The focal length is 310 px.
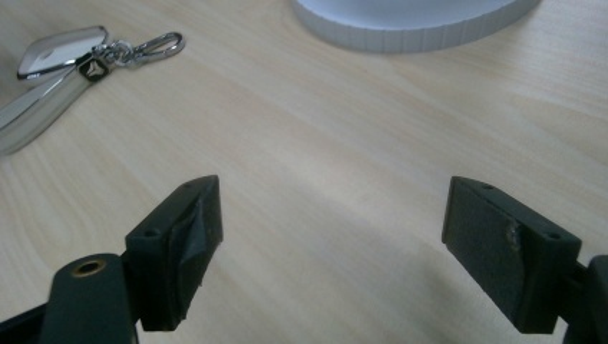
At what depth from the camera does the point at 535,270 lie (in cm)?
6.4

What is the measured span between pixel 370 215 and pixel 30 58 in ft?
0.907

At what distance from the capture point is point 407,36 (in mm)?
171

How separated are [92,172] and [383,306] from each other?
0.581ft

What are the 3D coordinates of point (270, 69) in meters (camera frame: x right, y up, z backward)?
(-0.021, 0.064, -0.194)

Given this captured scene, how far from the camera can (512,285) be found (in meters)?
0.069

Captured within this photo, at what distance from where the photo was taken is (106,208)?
169 mm

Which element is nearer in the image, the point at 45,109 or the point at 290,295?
the point at 290,295

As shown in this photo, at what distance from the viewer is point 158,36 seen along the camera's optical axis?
0.233m

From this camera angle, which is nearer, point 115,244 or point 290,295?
point 290,295

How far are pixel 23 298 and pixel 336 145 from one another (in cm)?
17.3

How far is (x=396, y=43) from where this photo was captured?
0.176 metres

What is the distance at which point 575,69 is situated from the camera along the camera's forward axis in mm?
151

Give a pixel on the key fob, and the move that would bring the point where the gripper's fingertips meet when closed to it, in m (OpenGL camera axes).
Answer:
(62, 49), offset (-0.194, 0.100, -0.125)

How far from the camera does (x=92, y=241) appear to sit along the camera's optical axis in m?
0.161

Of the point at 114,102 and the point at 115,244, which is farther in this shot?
the point at 114,102

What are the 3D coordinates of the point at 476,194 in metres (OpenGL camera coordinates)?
(0.045, -0.006, -0.081)

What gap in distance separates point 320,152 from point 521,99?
0.100m
